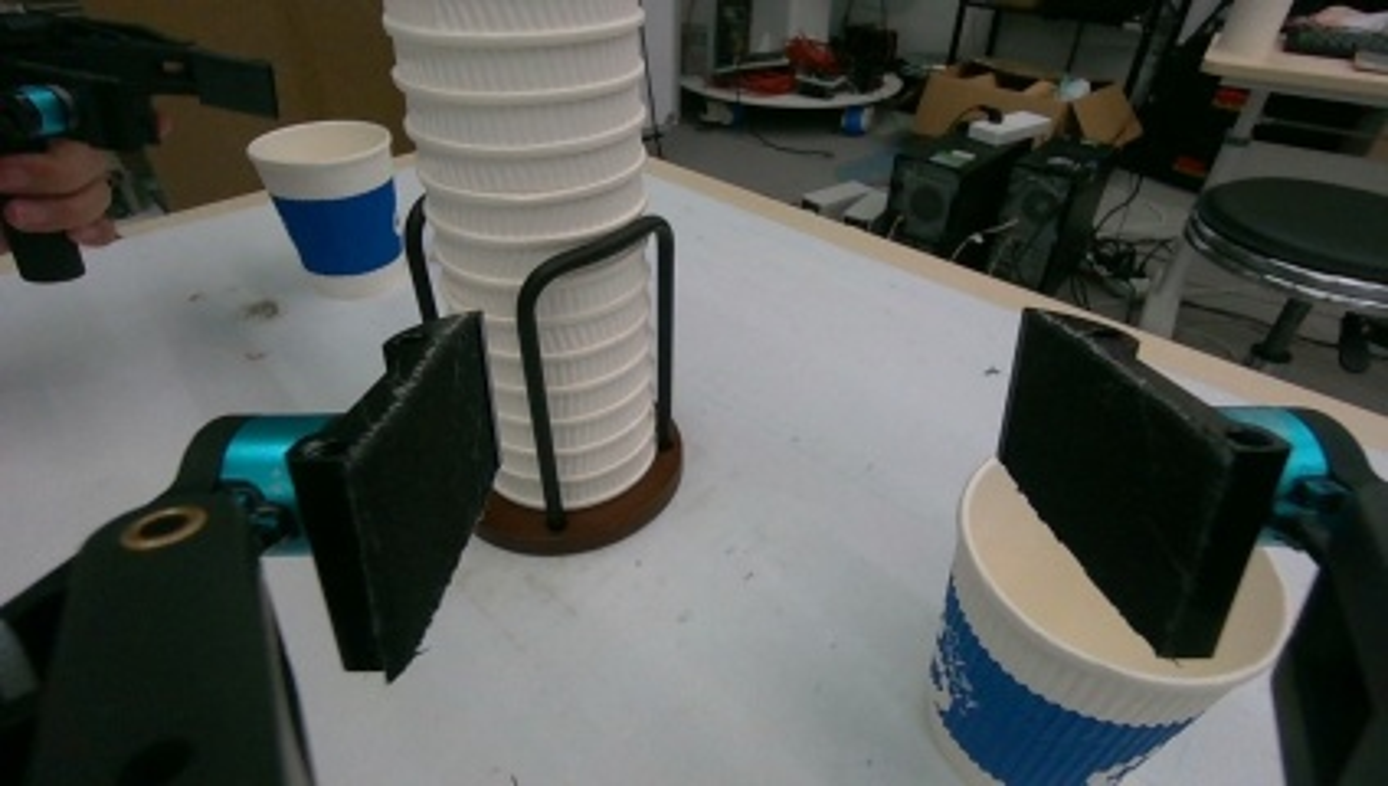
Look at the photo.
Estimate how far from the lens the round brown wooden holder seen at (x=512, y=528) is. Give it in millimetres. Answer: ~286 mm
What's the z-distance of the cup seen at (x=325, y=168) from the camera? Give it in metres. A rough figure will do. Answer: ~0.40 m
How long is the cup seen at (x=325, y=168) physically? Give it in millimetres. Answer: ~114 mm
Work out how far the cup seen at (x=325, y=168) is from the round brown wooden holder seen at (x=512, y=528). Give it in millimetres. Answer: ~258 mm
